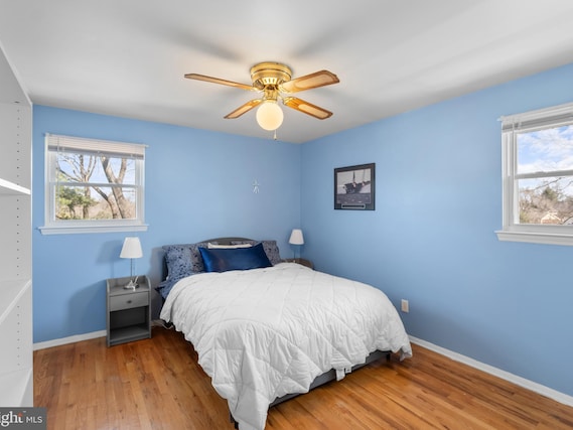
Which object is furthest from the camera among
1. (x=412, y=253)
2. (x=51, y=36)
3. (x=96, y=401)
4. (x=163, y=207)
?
(x=163, y=207)

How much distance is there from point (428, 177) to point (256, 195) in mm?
2330

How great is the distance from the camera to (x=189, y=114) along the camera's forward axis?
11.1 feet

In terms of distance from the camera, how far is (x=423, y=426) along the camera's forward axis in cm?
193

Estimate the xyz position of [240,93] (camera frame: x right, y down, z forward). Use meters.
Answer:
(-0.40, -1.07, 2.73)

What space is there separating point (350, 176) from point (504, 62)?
6.57ft

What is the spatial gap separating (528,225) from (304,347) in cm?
199

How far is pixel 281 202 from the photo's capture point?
4671mm

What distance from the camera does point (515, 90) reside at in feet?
7.84

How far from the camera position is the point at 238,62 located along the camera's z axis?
2.16 meters

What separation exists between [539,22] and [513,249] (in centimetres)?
159

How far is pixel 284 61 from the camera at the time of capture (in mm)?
2145

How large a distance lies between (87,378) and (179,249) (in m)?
1.46

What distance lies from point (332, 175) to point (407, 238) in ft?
4.65

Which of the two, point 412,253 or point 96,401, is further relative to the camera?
point 412,253

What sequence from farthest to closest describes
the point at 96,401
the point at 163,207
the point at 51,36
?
1. the point at 163,207
2. the point at 96,401
3. the point at 51,36

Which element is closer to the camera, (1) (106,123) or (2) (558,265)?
(2) (558,265)

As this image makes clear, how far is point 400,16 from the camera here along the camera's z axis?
1640mm

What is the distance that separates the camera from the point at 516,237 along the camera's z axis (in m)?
2.38

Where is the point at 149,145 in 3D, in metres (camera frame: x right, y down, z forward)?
(-1.58, -0.81, 3.65)

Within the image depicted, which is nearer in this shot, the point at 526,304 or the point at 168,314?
the point at 526,304

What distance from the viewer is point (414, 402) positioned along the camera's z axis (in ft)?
7.12

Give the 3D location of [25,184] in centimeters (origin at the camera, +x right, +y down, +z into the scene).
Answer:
(-108, -13, 133)
